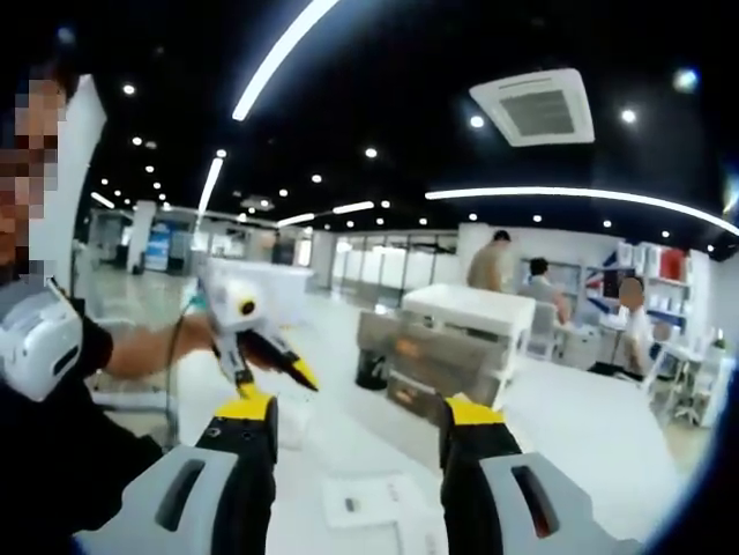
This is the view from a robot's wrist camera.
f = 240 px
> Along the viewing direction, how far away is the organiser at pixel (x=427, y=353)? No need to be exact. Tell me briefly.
The estimated depth of the organiser at pixel (x=427, y=353) from the camera is 29 cm.
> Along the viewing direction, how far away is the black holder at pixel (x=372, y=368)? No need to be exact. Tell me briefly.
The estimated depth of the black holder at pixel (x=372, y=368) from the camera is 54 cm.
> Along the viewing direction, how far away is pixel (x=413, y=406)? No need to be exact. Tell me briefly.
The estimated depth of pixel (x=413, y=406) from the camera is 42 cm.
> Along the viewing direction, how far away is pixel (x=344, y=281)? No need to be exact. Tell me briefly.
The estimated depth of pixel (x=344, y=281) from the camera is 553 cm.
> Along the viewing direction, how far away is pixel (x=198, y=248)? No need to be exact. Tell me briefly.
The estimated depth of pixel (x=198, y=248) from the camera is 498 cm.
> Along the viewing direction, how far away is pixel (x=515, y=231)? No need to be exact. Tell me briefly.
The estimated depth of pixel (x=515, y=231) from the camera is 424 cm.
